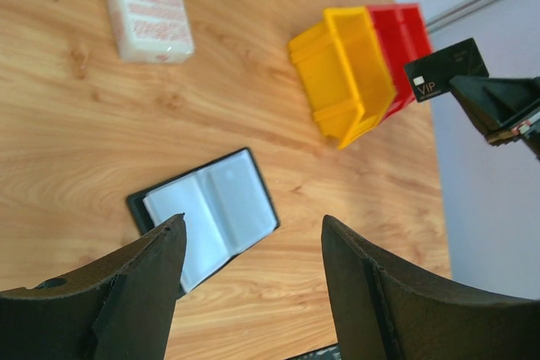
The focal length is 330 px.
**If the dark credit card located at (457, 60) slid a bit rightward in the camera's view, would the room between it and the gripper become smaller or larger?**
larger

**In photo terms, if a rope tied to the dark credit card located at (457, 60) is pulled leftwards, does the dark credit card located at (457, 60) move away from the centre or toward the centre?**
toward the centre

